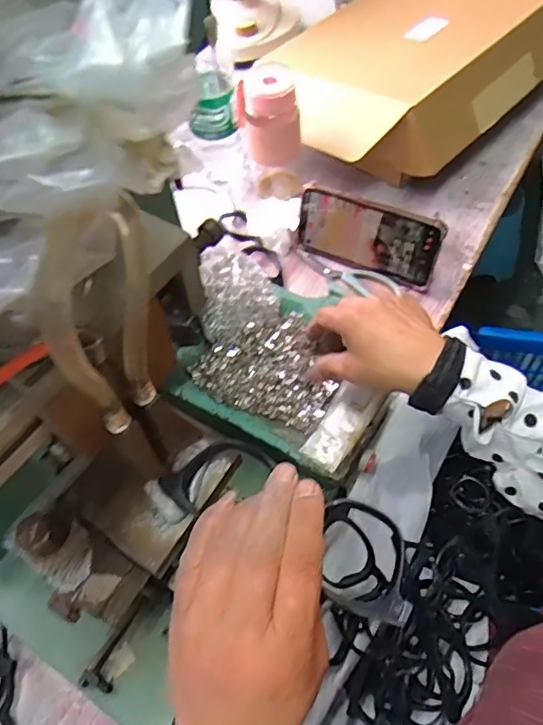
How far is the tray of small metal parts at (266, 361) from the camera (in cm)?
48.7
